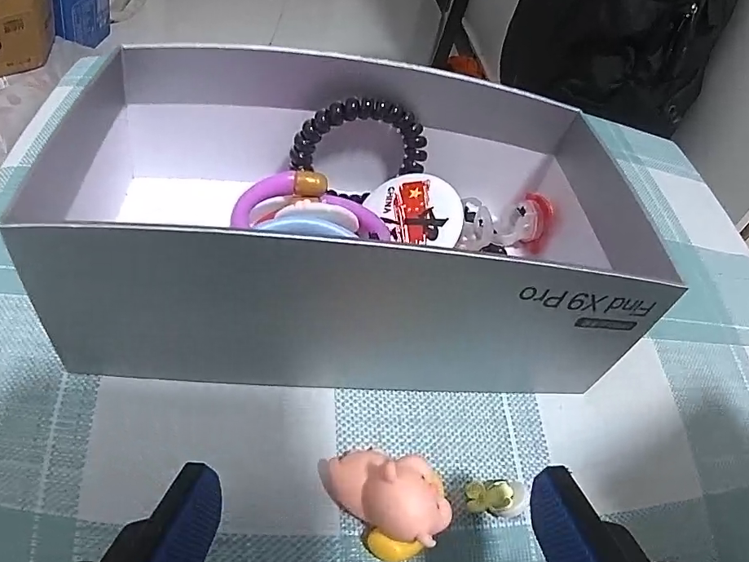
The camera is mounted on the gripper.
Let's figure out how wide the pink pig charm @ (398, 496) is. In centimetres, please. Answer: Close to 2.0 cm.
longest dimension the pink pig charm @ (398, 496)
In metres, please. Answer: Probably 0.033 m.
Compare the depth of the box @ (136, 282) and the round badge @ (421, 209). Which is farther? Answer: The round badge, by depth.
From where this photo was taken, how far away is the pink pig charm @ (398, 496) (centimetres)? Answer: Roughly 12.0 cm.
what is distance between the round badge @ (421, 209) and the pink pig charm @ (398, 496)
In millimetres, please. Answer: Approximately 105 mm.
